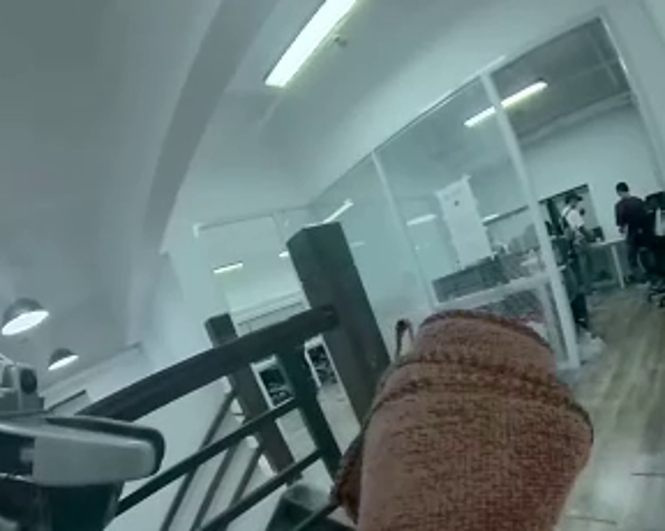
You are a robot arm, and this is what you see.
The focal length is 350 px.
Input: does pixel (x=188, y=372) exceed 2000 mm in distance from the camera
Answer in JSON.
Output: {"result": false}
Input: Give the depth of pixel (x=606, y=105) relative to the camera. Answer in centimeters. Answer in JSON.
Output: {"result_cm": 378.3}
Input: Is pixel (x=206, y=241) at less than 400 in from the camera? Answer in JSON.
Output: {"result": true}
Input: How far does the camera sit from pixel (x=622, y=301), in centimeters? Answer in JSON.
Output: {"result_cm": 349.2}
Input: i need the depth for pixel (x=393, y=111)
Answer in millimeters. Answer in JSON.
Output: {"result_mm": 3170}
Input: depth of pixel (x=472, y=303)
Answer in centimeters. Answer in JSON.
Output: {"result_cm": 292.6}
